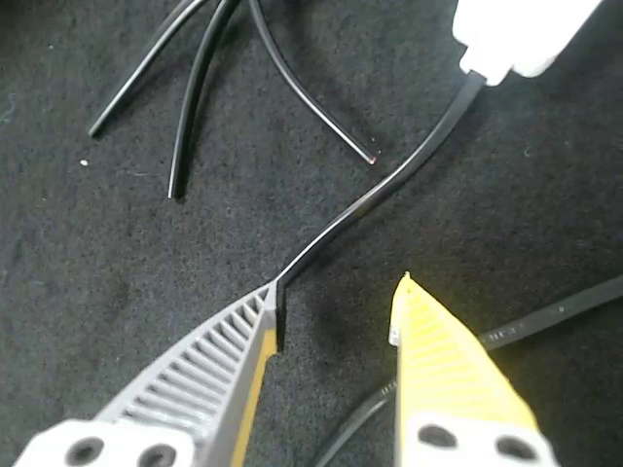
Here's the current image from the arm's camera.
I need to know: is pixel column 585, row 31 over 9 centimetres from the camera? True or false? True.
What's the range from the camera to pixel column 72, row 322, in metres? 0.152
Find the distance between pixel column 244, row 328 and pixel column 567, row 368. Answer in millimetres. 88
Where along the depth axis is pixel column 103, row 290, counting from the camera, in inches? 5.9
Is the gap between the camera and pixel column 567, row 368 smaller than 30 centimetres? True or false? True.
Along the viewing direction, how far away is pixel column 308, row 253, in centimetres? 13.3
